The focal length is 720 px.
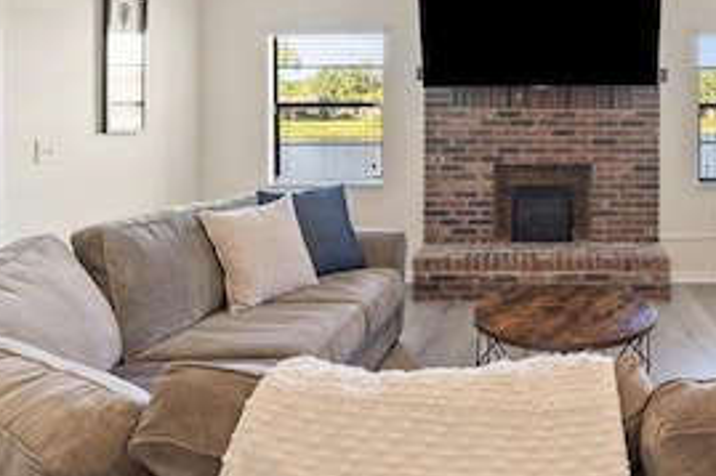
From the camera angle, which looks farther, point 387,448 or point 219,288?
point 219,288

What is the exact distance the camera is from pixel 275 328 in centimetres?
288

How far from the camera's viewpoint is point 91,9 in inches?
185

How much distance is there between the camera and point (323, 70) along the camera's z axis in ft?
19.2

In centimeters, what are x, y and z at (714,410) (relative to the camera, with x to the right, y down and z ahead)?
(49, 24, 93)

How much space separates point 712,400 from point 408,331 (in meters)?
3.58

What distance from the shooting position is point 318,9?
5732 mm

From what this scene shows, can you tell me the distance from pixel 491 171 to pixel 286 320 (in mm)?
2953

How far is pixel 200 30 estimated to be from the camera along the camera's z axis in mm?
5986

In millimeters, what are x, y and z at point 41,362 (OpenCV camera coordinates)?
(-474, 186, 1364)

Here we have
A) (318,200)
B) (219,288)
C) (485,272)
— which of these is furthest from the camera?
(485,272)

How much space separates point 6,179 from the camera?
4.13m

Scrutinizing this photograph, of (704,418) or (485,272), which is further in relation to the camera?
(485,272)

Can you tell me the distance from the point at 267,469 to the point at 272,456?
2 centimetres

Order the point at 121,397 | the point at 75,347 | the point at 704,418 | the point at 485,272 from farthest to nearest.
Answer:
the point at 485,272, the point at 75,347, the point at 121,397, the point at 704,418

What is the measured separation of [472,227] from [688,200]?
170cm

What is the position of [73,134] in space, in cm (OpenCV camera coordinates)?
(-153, -63, 464)

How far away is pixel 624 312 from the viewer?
9.45ft

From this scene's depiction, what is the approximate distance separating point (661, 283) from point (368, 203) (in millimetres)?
2327

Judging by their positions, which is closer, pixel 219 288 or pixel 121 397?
pixel 121 397

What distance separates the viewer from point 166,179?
5.65 m

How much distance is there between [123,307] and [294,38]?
11.8 ft

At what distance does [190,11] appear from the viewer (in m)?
5.84
